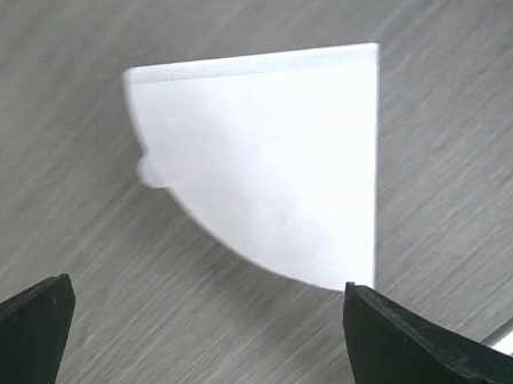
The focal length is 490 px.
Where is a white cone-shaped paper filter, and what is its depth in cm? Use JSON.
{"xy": [255, 122], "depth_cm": 23.3}
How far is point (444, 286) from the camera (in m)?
0.249
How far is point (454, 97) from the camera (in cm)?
22.5
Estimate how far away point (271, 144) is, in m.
0.235
